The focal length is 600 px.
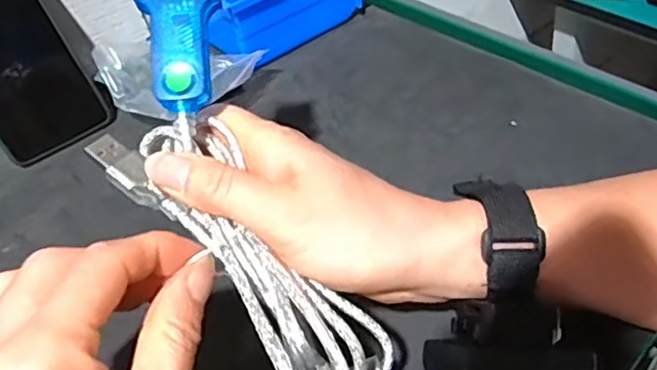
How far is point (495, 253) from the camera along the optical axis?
24.6cm

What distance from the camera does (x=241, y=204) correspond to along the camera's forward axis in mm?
241

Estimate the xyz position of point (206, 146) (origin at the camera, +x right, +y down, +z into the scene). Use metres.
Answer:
(-0.053, -0.018, 0.276)

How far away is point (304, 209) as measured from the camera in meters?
0.240

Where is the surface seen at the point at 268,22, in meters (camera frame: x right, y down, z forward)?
(-0.050, -0.140, 0.514)

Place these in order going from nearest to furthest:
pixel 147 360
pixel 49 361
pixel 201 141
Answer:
pixel 49 361 < pixel 147 360 < pixel 201 141

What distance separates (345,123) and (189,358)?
0.900 ft

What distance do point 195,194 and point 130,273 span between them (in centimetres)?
4.2

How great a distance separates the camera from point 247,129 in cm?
26.6

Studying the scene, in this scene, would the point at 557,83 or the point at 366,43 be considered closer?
the point at 557,83

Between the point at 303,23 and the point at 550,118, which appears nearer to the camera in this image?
the point at 550,118

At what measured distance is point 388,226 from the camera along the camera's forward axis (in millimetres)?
242

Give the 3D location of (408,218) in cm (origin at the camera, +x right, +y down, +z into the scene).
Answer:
(3.4, 1.4, 24.6)

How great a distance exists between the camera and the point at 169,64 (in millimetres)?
262

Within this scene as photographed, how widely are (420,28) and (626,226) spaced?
33.1 centimetres

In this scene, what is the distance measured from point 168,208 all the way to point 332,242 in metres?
0.071

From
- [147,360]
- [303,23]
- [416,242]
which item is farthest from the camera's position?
[303,23]

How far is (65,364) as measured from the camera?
0.608 ft

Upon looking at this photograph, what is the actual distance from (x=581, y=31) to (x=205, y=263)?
0.789 meters

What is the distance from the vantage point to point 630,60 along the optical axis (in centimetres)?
81.8

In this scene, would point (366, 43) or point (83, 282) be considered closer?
point (83, 282)

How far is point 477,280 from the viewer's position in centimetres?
24.9
